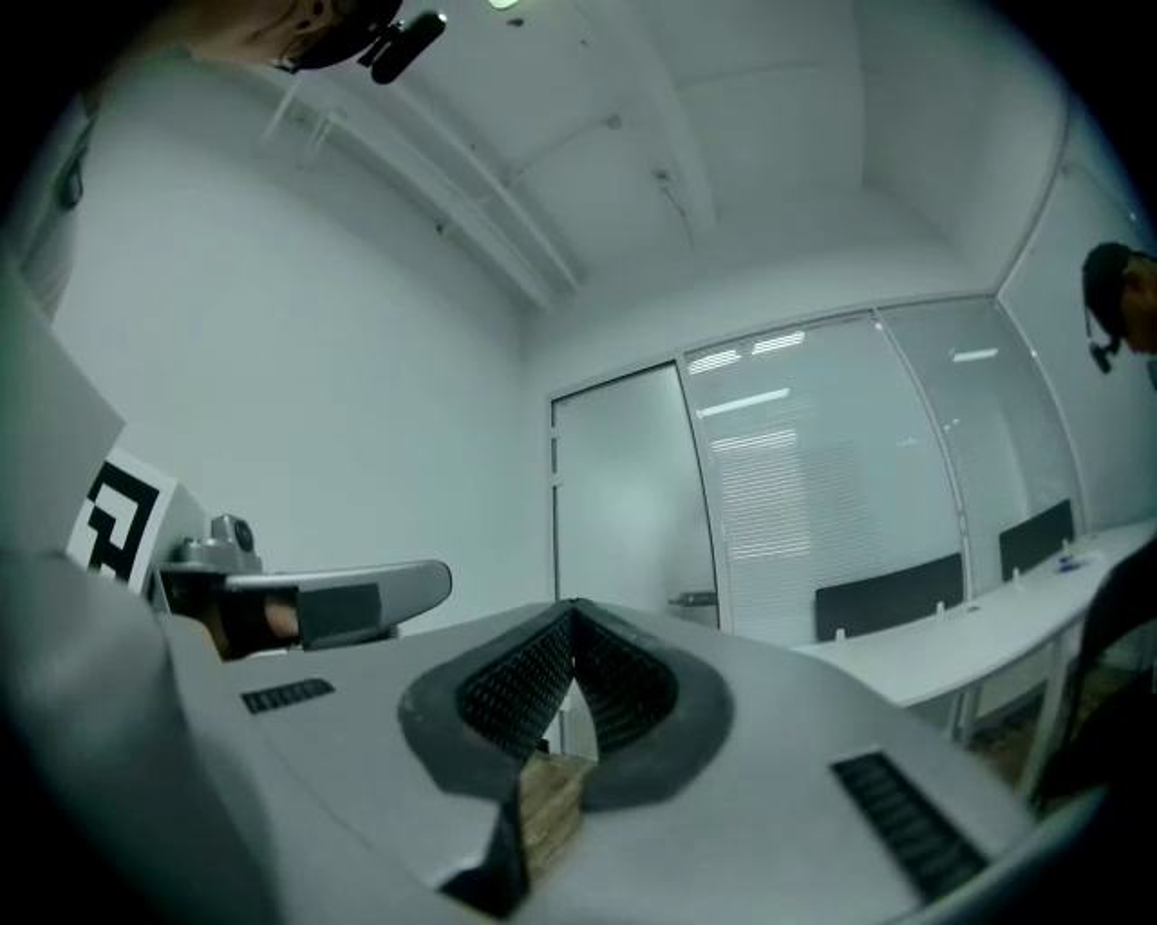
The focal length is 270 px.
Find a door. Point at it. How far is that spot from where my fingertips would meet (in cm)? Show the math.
Where the fingertips would meet: pixel (562, 589), depth ≈ 10.7 cm
Door: pixel (622, 506), depth ≈ 150.8 cm
Forward = object depth - fingertip depth = 150.8 - 10.7 = 140.1 cm
Right of the fingertips ≈ 25.1 cm
Down from the fingertips ≈ 20.4 cm
Distance = √(forward² + right² + down²) = √(140.1² + 25.1² + 20.4²) = 143.8 cm
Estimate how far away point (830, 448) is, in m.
1.06
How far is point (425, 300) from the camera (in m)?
1.34
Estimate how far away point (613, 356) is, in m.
1.77
